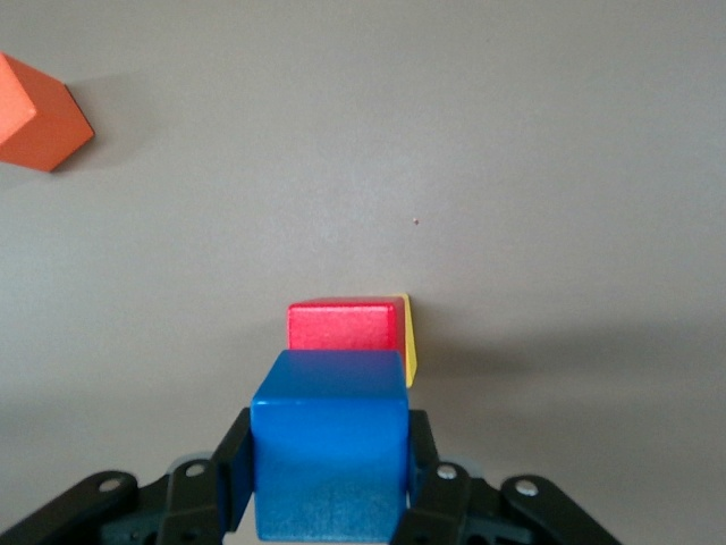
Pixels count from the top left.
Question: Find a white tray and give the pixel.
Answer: not in frame

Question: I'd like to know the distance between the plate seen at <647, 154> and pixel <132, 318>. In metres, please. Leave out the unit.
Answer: not in view

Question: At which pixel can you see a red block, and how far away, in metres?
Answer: <344, 327>, 0.187 m

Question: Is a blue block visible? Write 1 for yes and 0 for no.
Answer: 1

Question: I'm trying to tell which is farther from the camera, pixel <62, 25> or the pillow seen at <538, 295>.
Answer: not in this picture

